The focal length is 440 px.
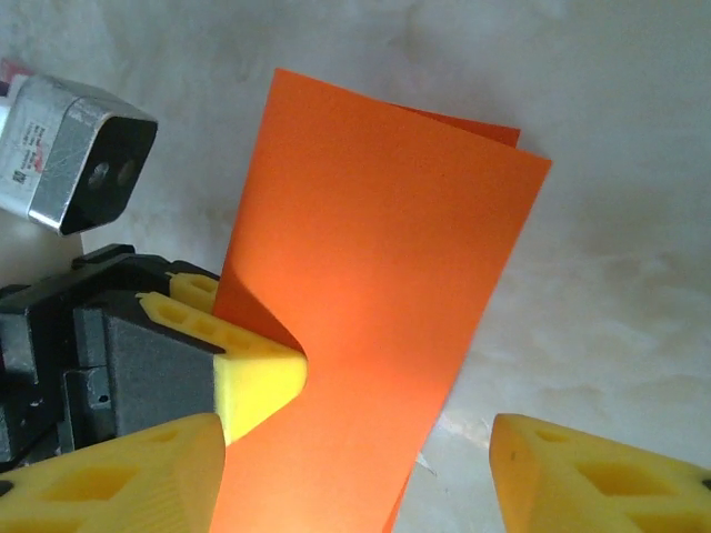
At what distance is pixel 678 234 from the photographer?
0.116m

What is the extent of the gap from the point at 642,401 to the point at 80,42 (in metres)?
0.441

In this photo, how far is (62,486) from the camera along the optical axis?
0.215 feet

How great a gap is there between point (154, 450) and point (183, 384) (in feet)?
0.218

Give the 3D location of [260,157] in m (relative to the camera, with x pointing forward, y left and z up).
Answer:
(0.145, 0.032, 0.038)

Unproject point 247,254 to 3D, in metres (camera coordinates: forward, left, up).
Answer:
(0.154, 0.038, 0.006)

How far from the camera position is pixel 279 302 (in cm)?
15.5

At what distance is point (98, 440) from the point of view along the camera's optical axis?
5.90 inches

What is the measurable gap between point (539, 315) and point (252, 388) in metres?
0.096

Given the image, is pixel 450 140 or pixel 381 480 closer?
pixel 450 140

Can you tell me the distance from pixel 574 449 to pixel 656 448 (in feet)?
0.236

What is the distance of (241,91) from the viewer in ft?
0.743

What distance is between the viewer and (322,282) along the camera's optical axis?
5.93 inches

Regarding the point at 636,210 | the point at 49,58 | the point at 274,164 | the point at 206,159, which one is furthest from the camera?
the point at 49,58

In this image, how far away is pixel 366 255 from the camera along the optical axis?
0.146 meters

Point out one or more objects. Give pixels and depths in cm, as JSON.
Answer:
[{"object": "paper", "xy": [389, 278], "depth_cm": 14.7}]

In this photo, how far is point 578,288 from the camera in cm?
13.2

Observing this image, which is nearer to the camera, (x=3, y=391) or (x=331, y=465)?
(x=3, y=391)
